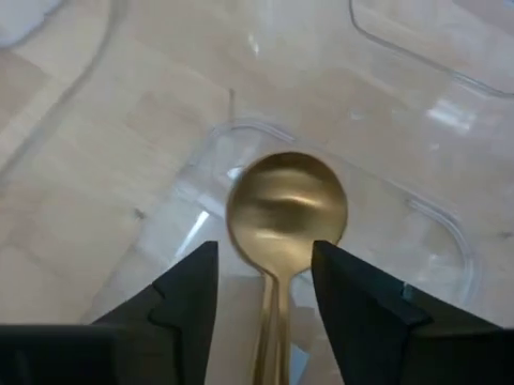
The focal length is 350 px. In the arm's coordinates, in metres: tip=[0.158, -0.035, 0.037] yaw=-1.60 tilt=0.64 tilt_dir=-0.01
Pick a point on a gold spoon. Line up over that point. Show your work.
Gold spoon: pixel (287, 204)
Going straight down, the gripper lands at: (259, 261)
Error right in the image ≈ 0.011 m
Error up in the image ≈ 0.023 m
Image right, in the arm's axes = (cos(yaw), sin(yaw)) = (cos(-1.60), sin(-1.60)) = (-0.029, -1.000)
Image up, in the arm's axes = (-sin(yaw), cos(yaw)) = (1.000, -0.029)
Move = error right · image right + error up · image up = 0.011 · (-0.029, -1.000) + 0.023 · (1.000, -0.029) = (0.023, -0.012) m
New position = tip + move = (0.158, -0.035) + (0.023, -0.012) = (0.181, -0.047) m
Distance to move = √(0.023² + (-0.012)²) = 0.026 m
Already lined up (within 0.02 m)? 0.026 ≥ 0.02, so no
